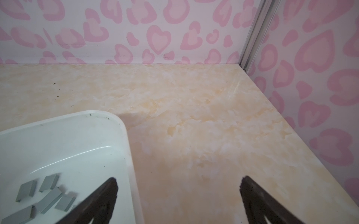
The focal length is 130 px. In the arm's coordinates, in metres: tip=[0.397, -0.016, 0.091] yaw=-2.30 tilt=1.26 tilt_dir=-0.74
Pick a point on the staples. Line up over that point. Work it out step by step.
Staples: at (49, 200)
Where the gripper would land: (175, 207)
Gap right in the picture: about -0.150 m
Gap up in the picture: about 0.007 m
Picture right, in the arm's axes = (cos(yaw), sin(yaw)) = (cos(-2.30), sin(-2.30)) = (-0.666, -0.746)
Picture up, in the arm's axes = (-sin(yaw), cos(yaw)) = (0.746, -0.666)
Move = gap right * picture right + gap up * picture up = -0.150 * (-0.666, -0.746) + 0.007 * (0.746, -0.666) = (0.105, 0.107) m
New position = tip + move = (0.397, -0.016) + (0.105, 0.107) = (0.502, 0.091) m
Distance to move = sqrt(0.105^2 + 0.107^2) = 0.150 m
Lined up before moving (within 0.02 m)? 0.150 >= 0.02, so no
